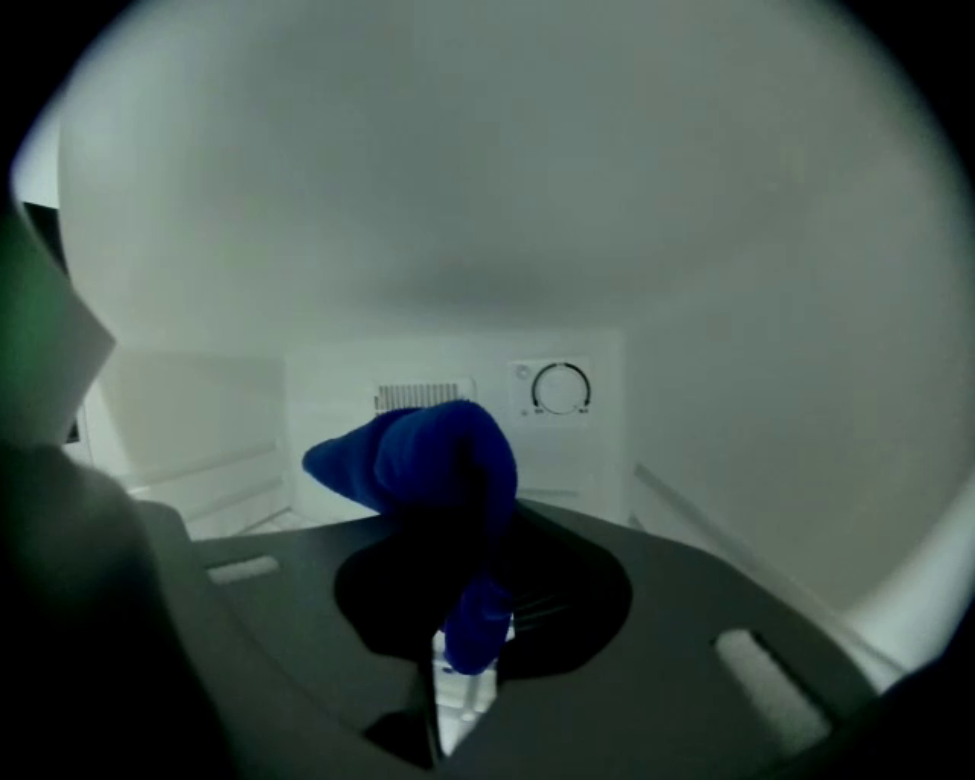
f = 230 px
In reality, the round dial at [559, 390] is 4.3 cm wide.
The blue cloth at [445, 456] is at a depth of 7.5 cm.
